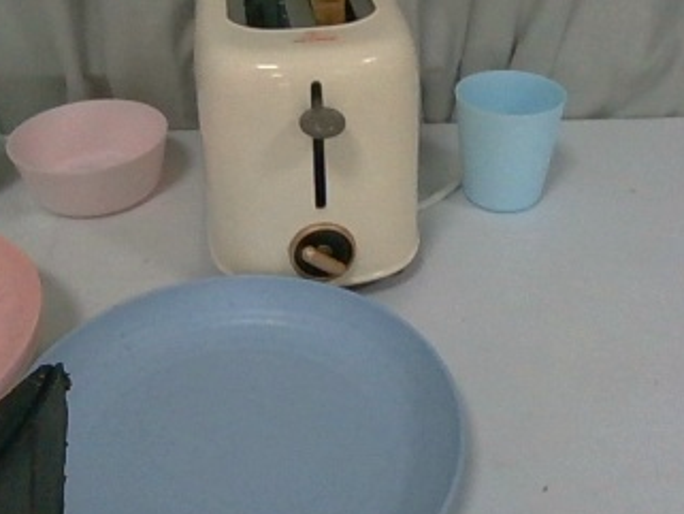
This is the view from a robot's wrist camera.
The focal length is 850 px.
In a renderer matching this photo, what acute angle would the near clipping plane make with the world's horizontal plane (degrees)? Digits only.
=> 54
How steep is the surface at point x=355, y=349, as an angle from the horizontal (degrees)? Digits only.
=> 30
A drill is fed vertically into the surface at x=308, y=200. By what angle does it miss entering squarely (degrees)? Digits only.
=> 89
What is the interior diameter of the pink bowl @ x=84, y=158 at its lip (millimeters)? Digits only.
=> 108
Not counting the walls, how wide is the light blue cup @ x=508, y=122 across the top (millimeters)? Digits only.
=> 71
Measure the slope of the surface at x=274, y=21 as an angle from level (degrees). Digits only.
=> 2
